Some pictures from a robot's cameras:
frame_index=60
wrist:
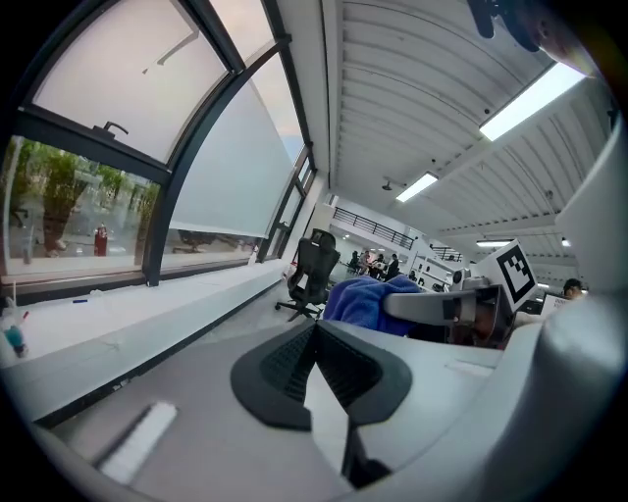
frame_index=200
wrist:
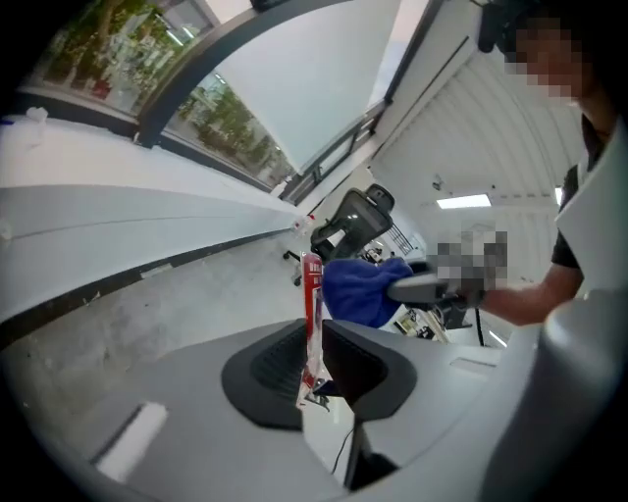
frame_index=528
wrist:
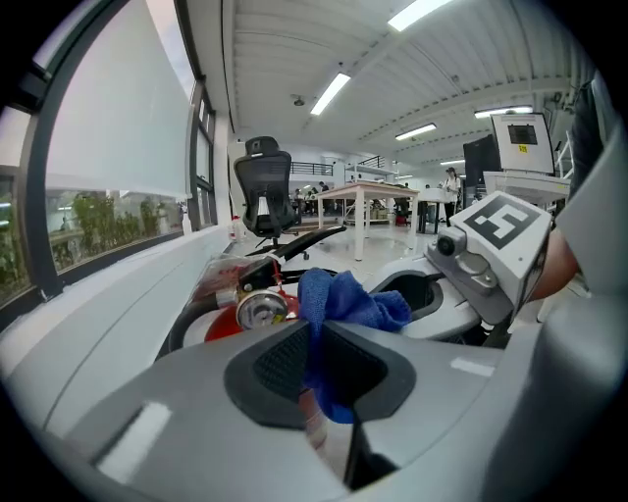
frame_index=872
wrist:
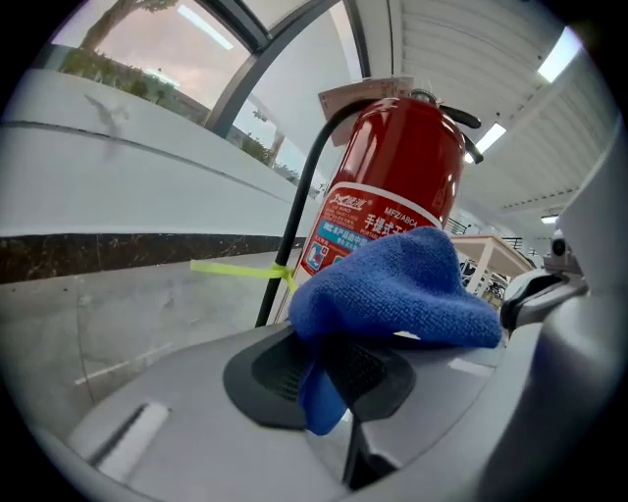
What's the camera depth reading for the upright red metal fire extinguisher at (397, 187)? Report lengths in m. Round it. 0.1
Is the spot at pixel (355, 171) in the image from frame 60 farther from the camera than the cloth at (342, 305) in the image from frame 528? yes
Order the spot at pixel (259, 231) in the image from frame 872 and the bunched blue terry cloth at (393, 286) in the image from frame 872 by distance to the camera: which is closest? bunched blue terry cloth at (393, 286) in the image from frame 872
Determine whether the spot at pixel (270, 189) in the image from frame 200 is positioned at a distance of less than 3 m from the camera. yes
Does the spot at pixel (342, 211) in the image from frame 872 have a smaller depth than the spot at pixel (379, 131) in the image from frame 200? yes
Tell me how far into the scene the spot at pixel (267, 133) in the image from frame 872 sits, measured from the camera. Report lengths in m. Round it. 0.8
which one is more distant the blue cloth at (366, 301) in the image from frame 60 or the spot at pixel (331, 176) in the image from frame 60 spot at pixel (331, 176) in the image from frame 60
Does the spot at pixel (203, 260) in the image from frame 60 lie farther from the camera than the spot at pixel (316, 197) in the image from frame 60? no
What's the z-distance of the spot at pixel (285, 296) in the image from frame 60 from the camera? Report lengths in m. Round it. 2.3
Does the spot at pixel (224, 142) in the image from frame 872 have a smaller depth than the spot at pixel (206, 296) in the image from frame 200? yes
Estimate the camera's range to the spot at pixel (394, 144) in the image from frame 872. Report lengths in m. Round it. 0.1
